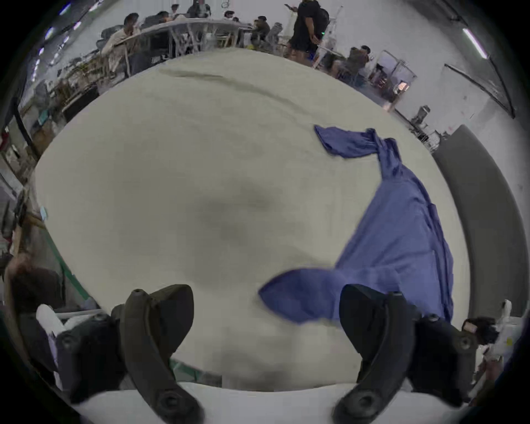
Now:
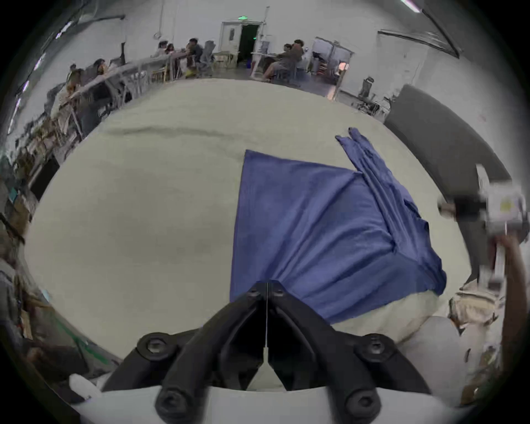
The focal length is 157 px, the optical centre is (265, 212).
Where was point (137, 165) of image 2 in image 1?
[190, 103]
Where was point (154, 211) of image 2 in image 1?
[202, 150]
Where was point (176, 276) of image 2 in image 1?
[210, 231]
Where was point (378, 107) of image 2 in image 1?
[427, 138]
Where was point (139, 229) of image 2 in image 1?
[177, 164]
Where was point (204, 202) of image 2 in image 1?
[265, 158]
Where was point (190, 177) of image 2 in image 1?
[252, 129]
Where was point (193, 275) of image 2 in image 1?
[234, 237]
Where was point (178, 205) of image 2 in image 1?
[233, 152]
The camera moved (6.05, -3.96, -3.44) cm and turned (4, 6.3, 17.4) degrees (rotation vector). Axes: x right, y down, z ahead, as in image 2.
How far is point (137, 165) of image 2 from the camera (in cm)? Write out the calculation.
Same point in image 1: (190, 103)
Lens distortion: too large to triangulate
Estimated depth ≈ 28.4 cm
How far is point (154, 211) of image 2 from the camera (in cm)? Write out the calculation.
Same point in image 1: (202, 150)
Lens distortion: too large to triangulate
Estimated depth ≈ 23.4 cm
